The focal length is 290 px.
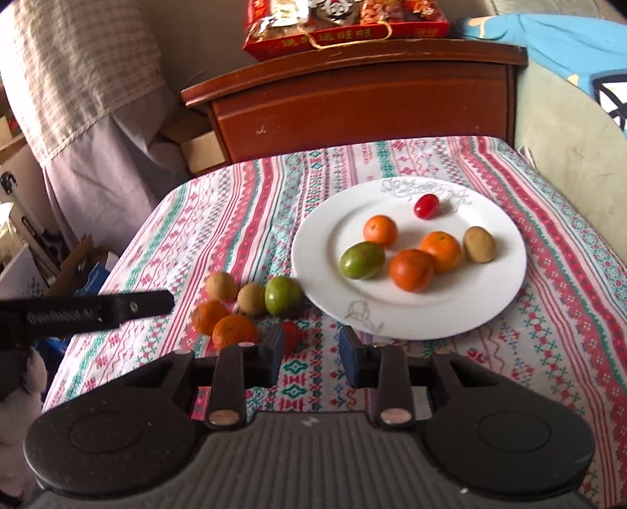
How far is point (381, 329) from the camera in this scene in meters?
0.181

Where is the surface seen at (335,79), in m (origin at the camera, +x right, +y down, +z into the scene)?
(0.032, -0.241, 0.325)

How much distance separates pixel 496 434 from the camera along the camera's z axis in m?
0.044

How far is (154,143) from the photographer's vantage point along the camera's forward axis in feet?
1.645

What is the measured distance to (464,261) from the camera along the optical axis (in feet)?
0.703

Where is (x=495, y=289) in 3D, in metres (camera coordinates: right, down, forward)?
(0.136, 0.018, 0.182)

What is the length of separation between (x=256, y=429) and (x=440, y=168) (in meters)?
0.368

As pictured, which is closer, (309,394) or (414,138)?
(309,394)

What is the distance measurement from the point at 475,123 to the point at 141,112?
612 millimetres

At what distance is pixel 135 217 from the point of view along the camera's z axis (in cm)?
54.2

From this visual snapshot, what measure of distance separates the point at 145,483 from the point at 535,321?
0.231m

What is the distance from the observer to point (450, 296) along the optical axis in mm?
195

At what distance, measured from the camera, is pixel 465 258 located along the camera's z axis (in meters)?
0.215

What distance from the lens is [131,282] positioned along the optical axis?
1.010 ft

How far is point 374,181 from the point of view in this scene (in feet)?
1.035

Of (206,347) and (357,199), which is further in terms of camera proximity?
(357,199)

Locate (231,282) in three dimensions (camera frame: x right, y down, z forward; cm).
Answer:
(-6.8, 1.6, 24.5)

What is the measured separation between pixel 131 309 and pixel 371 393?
0.158 m

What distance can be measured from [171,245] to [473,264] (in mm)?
342

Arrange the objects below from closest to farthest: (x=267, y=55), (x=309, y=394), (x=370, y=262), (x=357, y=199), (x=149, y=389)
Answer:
(x=149, y=389), (x=309, y=394), (x=370, y=262), (x=357, y=199), (x=267, y=55)

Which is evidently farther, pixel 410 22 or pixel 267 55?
pixel 267 55

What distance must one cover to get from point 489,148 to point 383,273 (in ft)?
0.963

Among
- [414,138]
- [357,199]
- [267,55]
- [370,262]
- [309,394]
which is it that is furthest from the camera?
[267,55]
